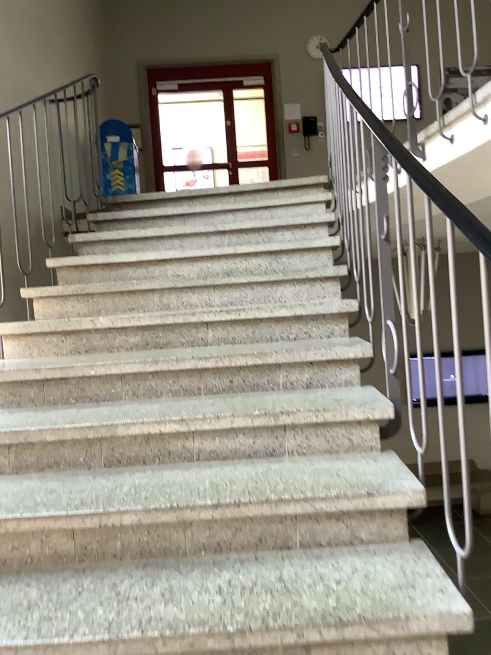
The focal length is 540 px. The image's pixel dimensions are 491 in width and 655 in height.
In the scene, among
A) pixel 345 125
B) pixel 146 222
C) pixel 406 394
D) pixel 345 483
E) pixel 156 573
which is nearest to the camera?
pixel 156 573

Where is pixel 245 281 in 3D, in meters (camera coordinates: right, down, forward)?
(0.01, -0.19, 2.69)

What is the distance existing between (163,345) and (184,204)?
162 centimetres

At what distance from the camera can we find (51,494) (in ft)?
5.31

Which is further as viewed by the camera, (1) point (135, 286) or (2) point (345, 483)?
(1) point (135, 286)

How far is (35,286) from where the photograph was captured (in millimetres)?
3006

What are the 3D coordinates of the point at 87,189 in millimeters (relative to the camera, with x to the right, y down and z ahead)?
(-1167, -970, 4031)

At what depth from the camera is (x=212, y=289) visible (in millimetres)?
2674

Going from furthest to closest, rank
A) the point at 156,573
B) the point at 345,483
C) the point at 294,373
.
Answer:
the point at 294,373, the point at 345,483, the point at 156,573

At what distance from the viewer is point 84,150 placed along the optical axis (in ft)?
13.2

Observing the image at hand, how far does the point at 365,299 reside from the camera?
2143 millimetres

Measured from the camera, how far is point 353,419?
1740 millimetres

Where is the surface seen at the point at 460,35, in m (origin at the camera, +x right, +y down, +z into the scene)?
(0.96, -1.26, 2.41)

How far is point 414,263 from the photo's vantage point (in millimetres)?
1519

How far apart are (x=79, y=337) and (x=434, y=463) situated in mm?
1562

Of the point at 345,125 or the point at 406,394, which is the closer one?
the point at 406,394

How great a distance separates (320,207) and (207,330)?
140 centimetres

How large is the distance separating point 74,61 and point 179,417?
4.29 metres

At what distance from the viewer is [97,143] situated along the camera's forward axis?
4.04 m

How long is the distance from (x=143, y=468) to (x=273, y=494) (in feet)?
1.55

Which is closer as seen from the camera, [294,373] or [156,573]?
[156,573]

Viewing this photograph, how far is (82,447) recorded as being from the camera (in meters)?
1.81

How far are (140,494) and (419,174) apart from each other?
1.14 meters
